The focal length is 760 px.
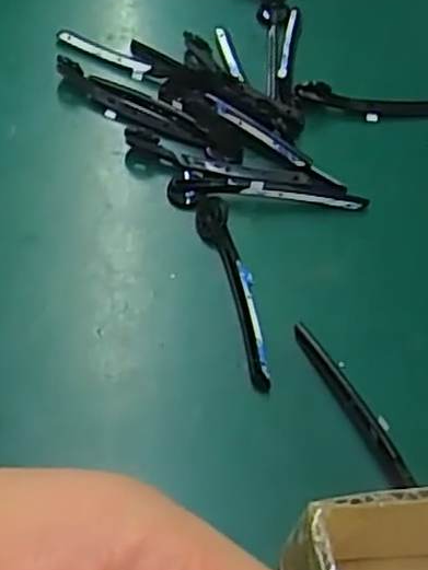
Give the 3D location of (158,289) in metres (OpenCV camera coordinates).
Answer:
(-0.020, 0.001, 0.265)

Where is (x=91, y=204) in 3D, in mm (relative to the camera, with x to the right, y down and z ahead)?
(-46, -31, 283)

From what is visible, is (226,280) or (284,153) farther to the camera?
(284,153)

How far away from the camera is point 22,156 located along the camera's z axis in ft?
0.971

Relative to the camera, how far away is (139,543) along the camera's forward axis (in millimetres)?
104

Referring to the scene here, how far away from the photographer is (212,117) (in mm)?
301

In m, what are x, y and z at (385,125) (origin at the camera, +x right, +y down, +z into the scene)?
(0.071, -0.066, 0.317)

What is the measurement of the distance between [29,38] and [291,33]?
0.119 m

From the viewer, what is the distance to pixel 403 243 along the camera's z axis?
0.290 meters

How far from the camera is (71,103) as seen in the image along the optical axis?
315 millimetres

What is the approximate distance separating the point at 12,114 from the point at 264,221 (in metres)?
0.115

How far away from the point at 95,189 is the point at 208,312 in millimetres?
69

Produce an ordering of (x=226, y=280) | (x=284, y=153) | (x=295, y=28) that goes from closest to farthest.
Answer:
(x=226, y=280) → (x=284, y=153) → (x=295, y=28)

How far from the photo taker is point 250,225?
0.937 ft

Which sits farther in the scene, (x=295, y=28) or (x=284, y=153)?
(x=295, y=28)

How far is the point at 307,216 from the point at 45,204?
0.099 m

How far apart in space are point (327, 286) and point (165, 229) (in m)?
0.063

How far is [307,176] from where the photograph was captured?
293 mm

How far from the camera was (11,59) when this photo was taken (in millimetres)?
330

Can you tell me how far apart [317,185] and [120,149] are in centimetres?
7.8

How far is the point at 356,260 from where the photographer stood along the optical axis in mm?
286

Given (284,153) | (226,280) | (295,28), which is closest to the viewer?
(226,280)
